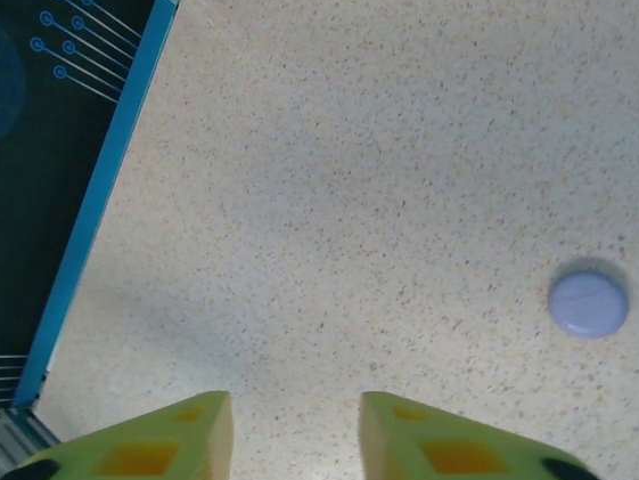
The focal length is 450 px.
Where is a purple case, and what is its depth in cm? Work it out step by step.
Location: (588, 303)
Opposite edges: (588, 271), (588, 338)
Apparent span = 338 - 271 = 67 px
Actual span ≈ 4.7 cm
Distance from the camera = focal length · actual span / apparent span = 450 · 4.7 / 67 = 31.6 cm
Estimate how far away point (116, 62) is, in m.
0.685
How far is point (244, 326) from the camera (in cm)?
48.9
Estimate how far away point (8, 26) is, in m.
0.561
